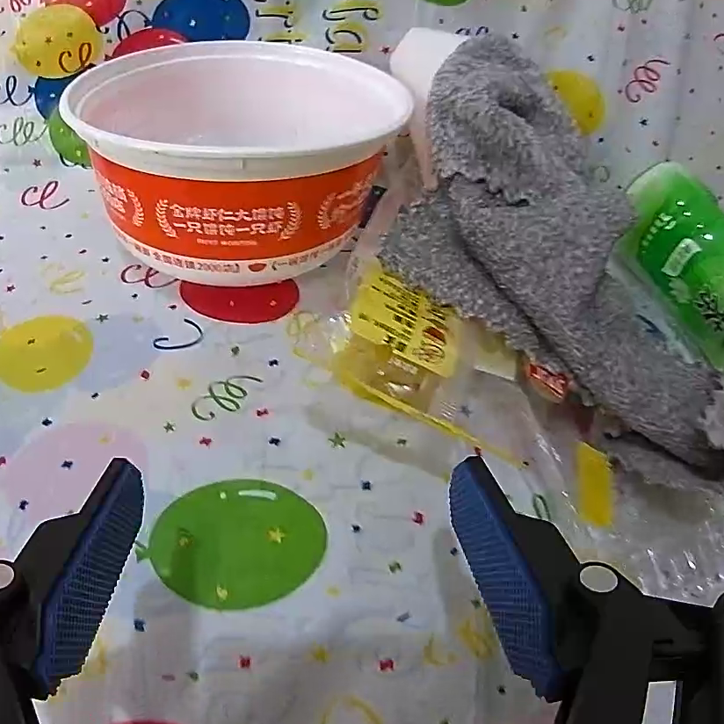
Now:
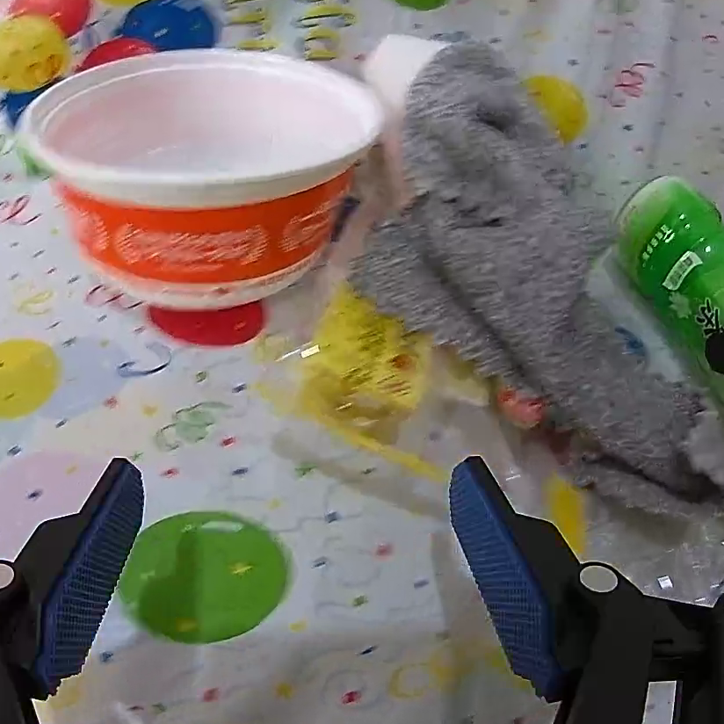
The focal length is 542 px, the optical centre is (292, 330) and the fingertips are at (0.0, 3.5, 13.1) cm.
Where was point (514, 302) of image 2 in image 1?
[539, 277]
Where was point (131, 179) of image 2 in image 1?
[169, 152]
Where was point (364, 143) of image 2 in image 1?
[392, 128]
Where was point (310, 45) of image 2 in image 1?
[338, 37]
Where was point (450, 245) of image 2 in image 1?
[476, 223]
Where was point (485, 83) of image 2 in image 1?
[506, 73]
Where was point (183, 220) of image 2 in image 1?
[219, 195]
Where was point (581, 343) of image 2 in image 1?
[602, 321]
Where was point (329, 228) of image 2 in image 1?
[359, 212]
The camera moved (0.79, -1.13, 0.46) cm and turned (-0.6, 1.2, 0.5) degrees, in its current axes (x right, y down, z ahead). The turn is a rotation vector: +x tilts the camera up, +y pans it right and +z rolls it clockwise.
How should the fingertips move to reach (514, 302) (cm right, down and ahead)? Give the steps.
Same point in image 1: (539, 277)
Lens distortion: too large to triangulate
Estimated depth ≈ 16.8 cm
Right of the camera ≈ 7.3 cm
Down from the camera ≈ -0.9 cm
From the fingertips = (right, down, depth) − fingertips = (7.3, -0.9, 16.8) − (0.0, 3.5, 13.1) = (7.3, -4.4, 3.7) cm
If I closed now, would that point be between the fingertips? no
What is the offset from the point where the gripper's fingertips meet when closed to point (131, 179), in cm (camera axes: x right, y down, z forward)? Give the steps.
Same point in image 1: (169, 152)
Lens distortion: small
With the camera's turn undone = (169, 152) rotated by (0.6, -1.2, -0.5) degrees = (155, 146)
Parallax in y = 146 − 179 = -33 px
Pixels from centre = 146 − 330 = -184 px
Depth = (focal length × move down − pixels from centre × move ahead) / parallax = (542 × (-1.13) − (-184) × 0.46) / (-33) = (-612.46 − (-84.64)) / (-33) = -527.82 / (-33) = 16.0 cm
Right of the camera ≈ -5.0 cm
Down from the camera ≈ -4.7 cm
From the fingertips = (right, down, depth) − fingertips = (-5.0, -4.7, 16.0) − (0.0, 3.5, 13.1) = (-5.0, -8.2, 2.9) cm
If I closed now, would that point be between the fingertips? no
